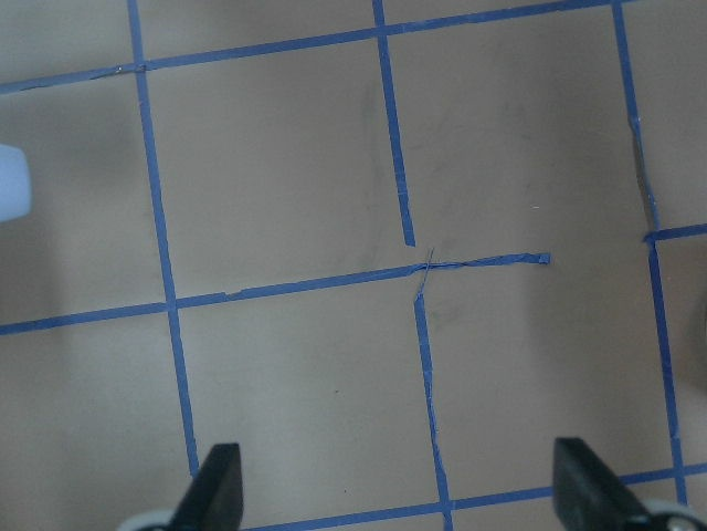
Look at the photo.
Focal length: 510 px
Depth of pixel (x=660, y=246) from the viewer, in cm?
Around 51.6 cm.

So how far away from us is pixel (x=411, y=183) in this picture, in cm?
Around 51.5 cm.

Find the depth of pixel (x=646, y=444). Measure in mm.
Around 517 mm.

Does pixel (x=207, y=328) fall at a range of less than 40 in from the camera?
Yep.

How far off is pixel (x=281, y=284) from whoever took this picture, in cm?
Around 51.5 cm.

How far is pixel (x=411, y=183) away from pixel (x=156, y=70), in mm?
Around 279 mm.

